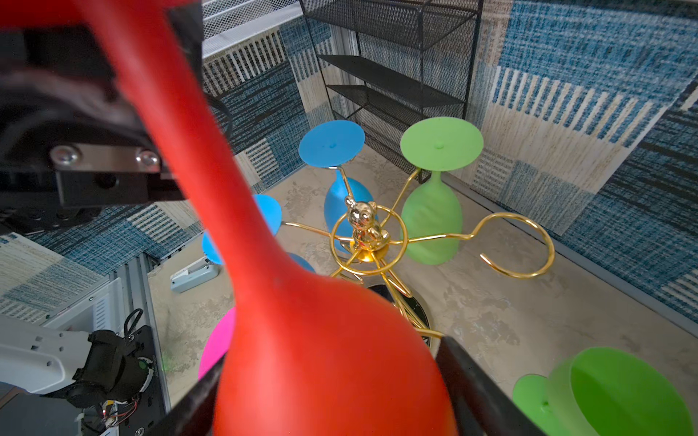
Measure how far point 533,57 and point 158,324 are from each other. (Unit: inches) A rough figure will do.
About 33 inches
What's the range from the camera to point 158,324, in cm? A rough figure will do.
About 53 centimetres
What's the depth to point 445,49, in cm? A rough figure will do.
About 47 centimetres
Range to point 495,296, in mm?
About 438 millimetres
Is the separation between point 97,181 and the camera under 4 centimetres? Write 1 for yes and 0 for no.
0
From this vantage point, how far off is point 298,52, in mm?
About 644 millimetres
